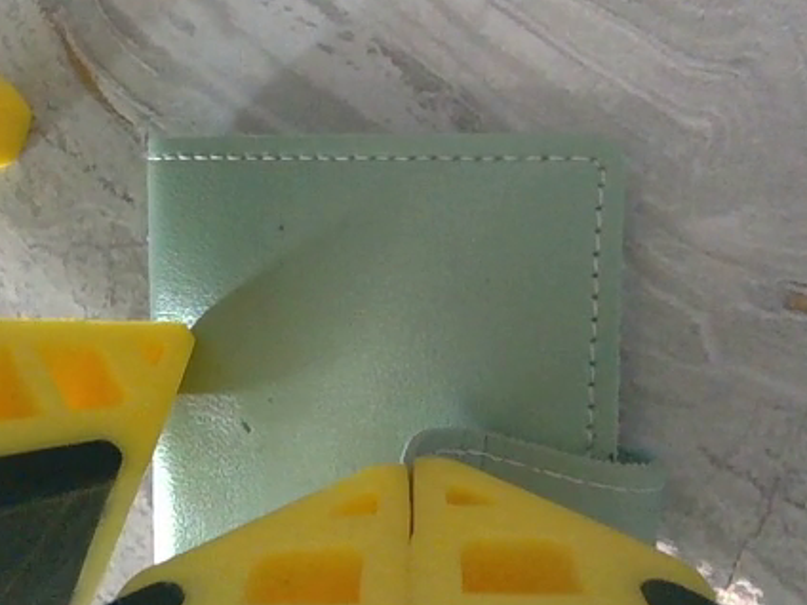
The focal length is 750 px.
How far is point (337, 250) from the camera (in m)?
0.11
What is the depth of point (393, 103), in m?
0.12
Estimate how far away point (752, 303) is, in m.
0.10
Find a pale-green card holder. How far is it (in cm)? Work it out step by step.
Pixel: (381, 290)
Edge pixels: (196, 347), (616, 333)
Size in pixels = √((616 − 196)² + (347 − 333)²) = 420 px
True size ≈ 6.4 cm
Depth = focal length × true size ÷ size in pixels = 750 × 6.4 ÷ 420 = 11.4 cm
